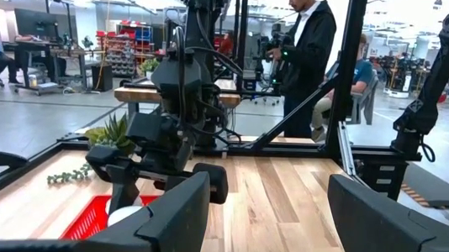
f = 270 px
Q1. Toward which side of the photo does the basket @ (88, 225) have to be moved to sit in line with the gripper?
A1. right

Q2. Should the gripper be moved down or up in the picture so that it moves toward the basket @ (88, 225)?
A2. down

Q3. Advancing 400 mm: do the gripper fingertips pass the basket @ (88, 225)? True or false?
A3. true

